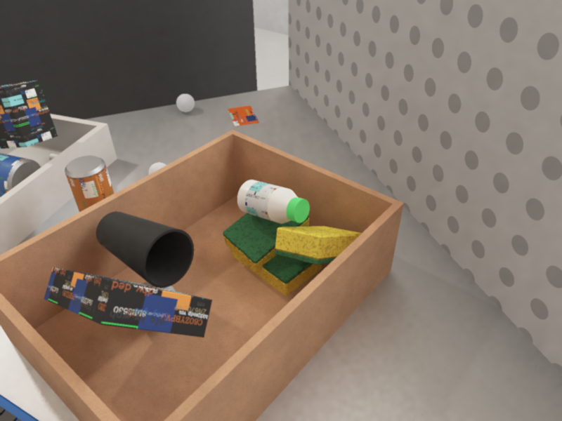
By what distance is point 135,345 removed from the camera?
0.558m

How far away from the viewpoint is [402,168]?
743 mm

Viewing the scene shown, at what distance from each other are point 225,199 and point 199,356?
0.297m

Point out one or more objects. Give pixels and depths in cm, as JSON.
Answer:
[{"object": "card", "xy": [243, 116], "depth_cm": 102.3}, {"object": "cup", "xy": [138, 243], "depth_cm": 50.5}]

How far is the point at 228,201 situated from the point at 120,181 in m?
0.211

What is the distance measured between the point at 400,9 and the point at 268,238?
37.1cm

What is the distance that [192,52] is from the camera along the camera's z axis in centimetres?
137.3

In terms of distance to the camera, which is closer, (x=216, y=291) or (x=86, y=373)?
(x=86, y=373)

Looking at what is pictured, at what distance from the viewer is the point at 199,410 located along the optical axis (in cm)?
38.3

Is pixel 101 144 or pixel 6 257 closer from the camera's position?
pixel 6 257

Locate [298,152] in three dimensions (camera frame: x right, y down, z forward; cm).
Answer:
(3.5, -11.3, 90.2)

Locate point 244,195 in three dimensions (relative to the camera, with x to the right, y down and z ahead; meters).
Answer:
(-0.047, -0.020, 0.608)

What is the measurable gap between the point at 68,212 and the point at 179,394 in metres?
0.403

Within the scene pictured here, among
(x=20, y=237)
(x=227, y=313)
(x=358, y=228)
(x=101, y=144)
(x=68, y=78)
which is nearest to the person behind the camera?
(x=227, y=313)

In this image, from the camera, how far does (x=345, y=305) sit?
1.840 feet

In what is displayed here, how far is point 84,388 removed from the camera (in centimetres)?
38.7

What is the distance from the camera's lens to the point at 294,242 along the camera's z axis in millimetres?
558

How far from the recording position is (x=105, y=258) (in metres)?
0.621
